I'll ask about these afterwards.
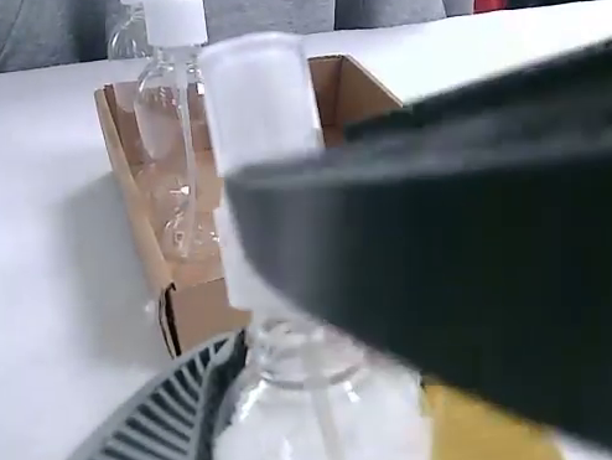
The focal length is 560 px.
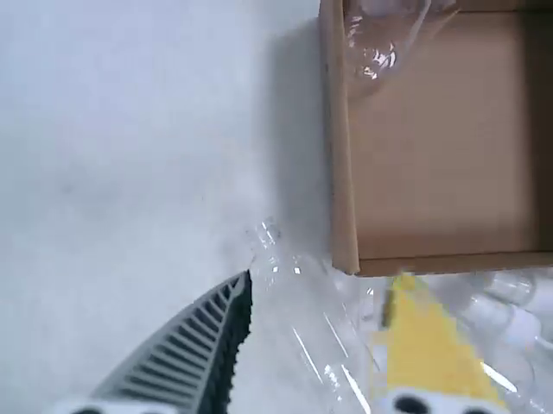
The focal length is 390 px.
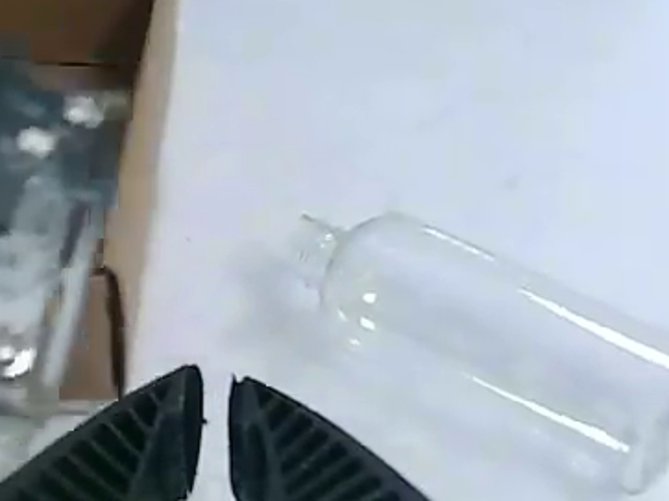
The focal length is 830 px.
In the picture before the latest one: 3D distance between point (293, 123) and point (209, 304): 0.14 metres
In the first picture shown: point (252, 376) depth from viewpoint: 0.10 metres
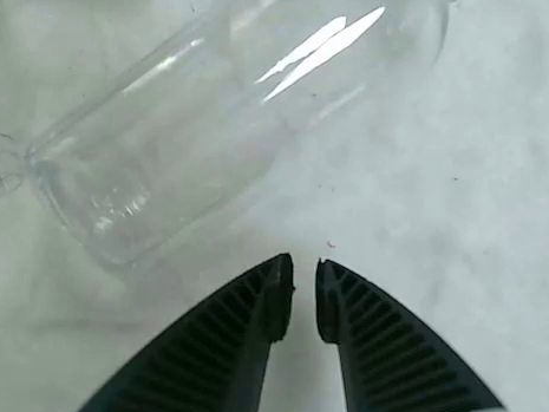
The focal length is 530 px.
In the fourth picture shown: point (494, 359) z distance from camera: 0.18 metres
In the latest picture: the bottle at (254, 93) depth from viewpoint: 0.19 metres
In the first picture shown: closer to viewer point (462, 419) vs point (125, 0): point (462, 419)
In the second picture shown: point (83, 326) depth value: 0.23 metres
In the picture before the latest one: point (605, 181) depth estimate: 0.37 metres
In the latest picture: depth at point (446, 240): 0.18 metres
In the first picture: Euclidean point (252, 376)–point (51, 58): 0.42 metres
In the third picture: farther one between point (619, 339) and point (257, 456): point (619, 339)
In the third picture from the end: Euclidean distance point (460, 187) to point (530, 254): 0.06 metres
